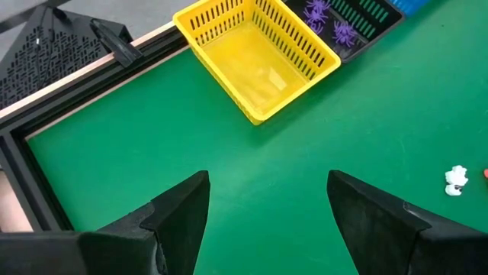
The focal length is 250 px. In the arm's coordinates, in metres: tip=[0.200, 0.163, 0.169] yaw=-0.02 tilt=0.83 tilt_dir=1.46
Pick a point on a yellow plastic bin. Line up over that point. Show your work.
Yellow plastic bin: at (255, 56)
Where the gripper would land: (243, 230)
Offset right in the image ~ 0.012 m
Offset up in the image ~ 0.199 m
Image right, in the arm's axes = (cos(yaw), sin(yaw)) = (cos(-0.02), sin(-0.02)) = (1.000, -0.020)
Image up, in the arm's axes = (-sin(yaw), cos(yaw)) = (0.020, 1.000)
Move = offset right * image right + offset up * image up = 0.012 * (1.000, -0.020) + 0.199 * (0.020, 1.000) = (0.016, 0.199) m
Goal = tip + move = (0.200, 0.163) + (0.016, 0.199) = (0.216, 0.362) m
Distance to move = sqrt(0.016**2 + 0.199**2) = 0.200 m
Lined up to begin with (within 0.02 m)? 0.200 >= 0.02, so no
